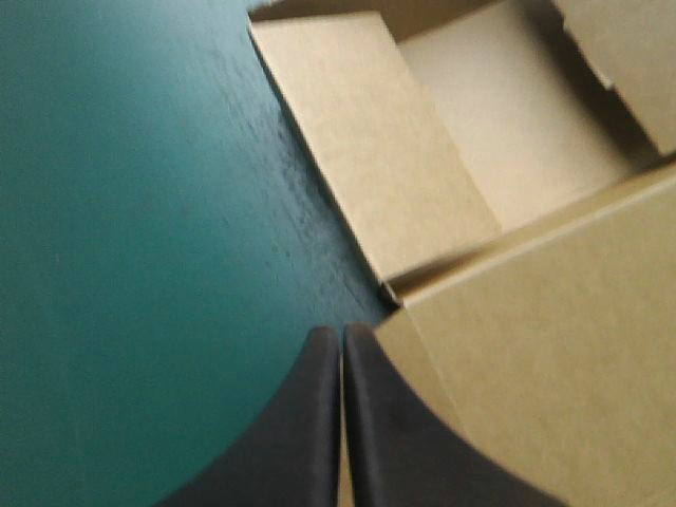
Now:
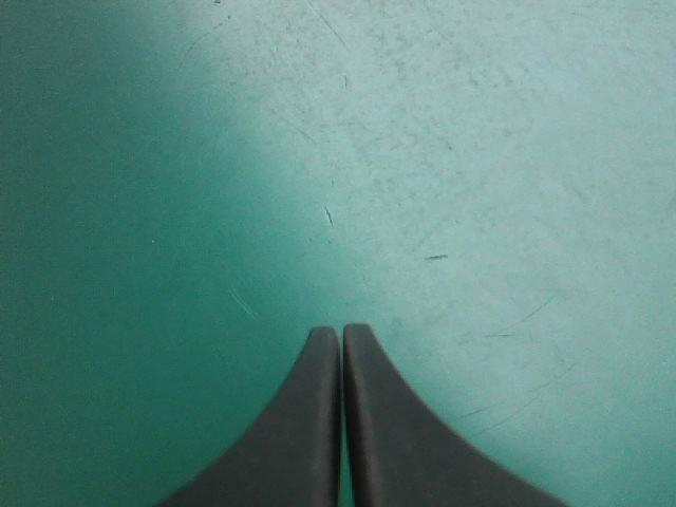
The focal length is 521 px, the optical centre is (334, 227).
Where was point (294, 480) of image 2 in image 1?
on the gripper
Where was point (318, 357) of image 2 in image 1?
on the gripper
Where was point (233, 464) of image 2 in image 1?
on the gripper
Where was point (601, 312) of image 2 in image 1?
out of view
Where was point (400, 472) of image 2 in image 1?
on the gripper
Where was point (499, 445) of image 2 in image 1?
out of view
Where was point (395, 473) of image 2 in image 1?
on the gripper
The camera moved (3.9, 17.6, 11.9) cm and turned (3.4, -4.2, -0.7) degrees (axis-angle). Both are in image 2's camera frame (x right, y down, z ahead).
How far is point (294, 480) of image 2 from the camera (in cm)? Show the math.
Match in image 1: it moves with the camera, so can't triangulate
Estimated depth ≈ 6.3 cm
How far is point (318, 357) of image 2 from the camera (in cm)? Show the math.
Match in image 1: it moves with the camera, so can't triangulate
Estimated depth ≈ 9.9 cm
